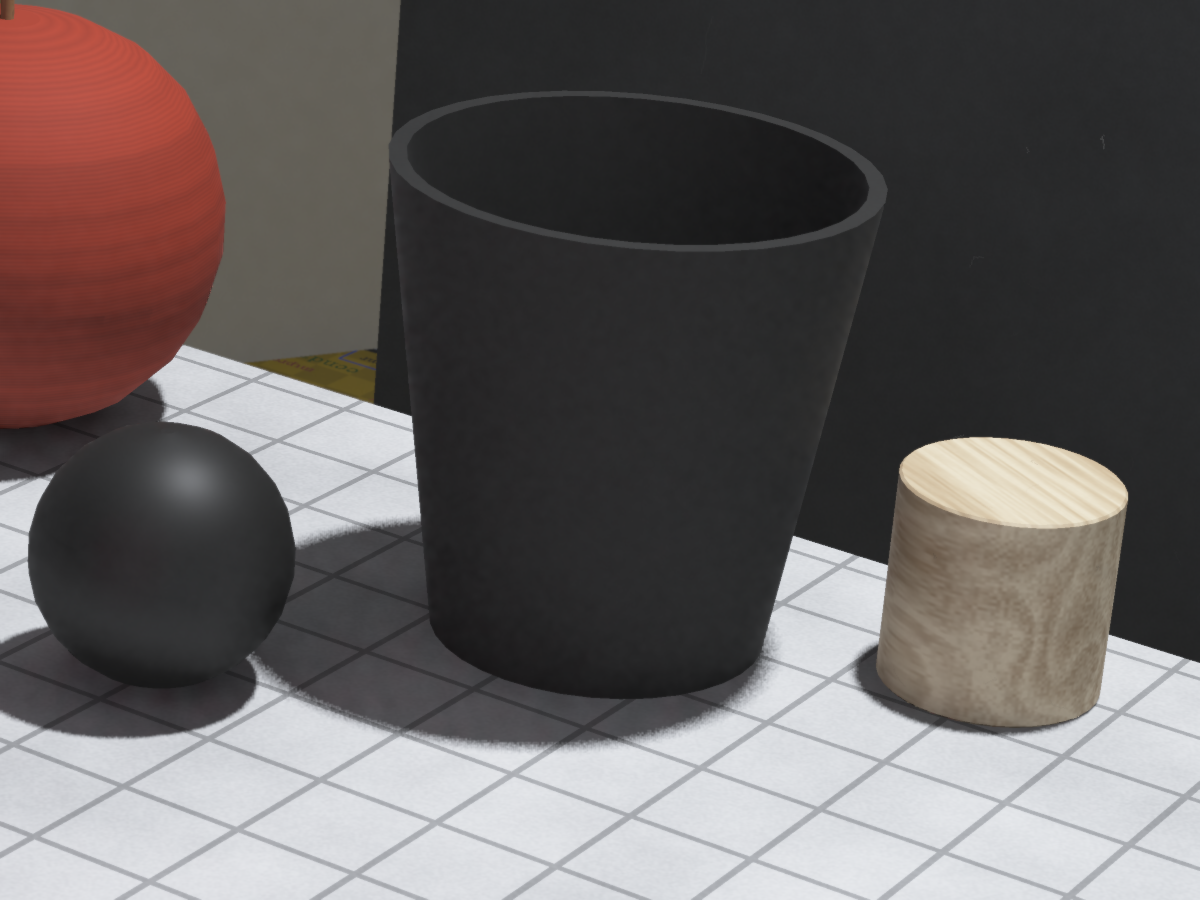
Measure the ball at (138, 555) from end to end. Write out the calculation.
Actual span ≈ 4.2 cm
Opposite edges: (28, 555), (295, 555)
Span in the image = 295 − 28 = 267 px
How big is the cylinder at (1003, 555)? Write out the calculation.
Actual span ≈ 5.1 cm
Opposite edges: (979, 724), (1020, 440)
Span in the image = √((1020 − 979)² + (724 − 440)²) = 287 px
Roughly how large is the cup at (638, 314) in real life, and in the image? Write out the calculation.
Actual span ≈ 10.6 cm
Opposite edges: (638, 93), (638, 698)
Span in the image = 698 − 93 = 605 px
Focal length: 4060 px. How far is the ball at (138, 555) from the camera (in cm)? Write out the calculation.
Depth = focal length × actual span ÷ span in the image = 4060 × 4.2 ÷ 267 = 63.9 cm
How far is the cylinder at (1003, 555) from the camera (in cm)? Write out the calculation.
Depth = focal length × actual span ÷ span in the image = 4060 × 5.1 ÷ 287 = 72.1 cm
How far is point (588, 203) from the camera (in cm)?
70.0
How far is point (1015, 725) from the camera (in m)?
0.668
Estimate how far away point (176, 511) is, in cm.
63.3
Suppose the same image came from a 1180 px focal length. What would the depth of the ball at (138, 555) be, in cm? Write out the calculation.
Depth = focal length × actual span ÷ span in the image = 1180 × 4.2 ÷ 267 = 18.6 cm
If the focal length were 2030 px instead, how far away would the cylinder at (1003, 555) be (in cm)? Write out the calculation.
Depth = focal length × actual span ÷ span in the image = 2030 × 5.1 ÷ 287 = 36.1 cm
